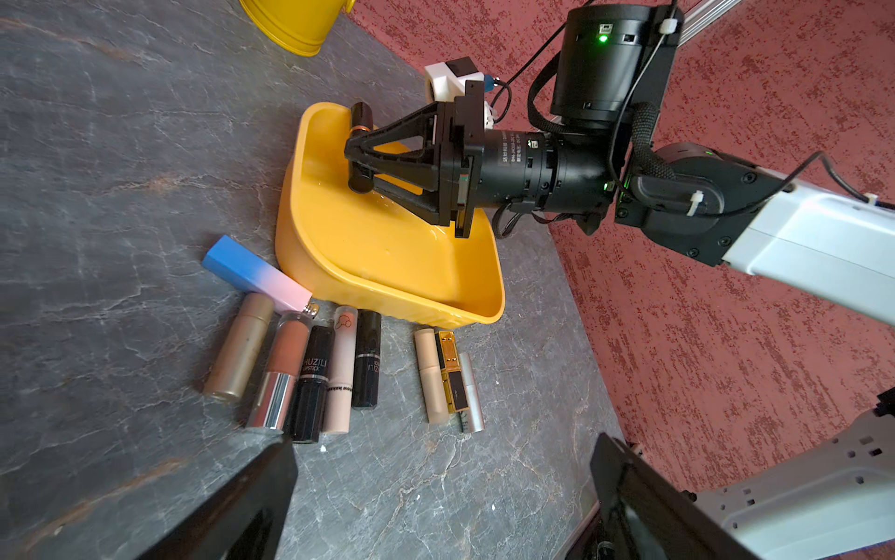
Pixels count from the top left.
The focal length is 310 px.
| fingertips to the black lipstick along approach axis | 228 millimetres. |
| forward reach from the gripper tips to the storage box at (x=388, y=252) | 259 millimetres. |
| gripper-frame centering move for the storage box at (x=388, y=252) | Left: 62 millimetres, down: 45 millimetres. |
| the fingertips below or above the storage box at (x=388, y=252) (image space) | Below. |
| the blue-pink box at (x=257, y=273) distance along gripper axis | 137 millimetres. |
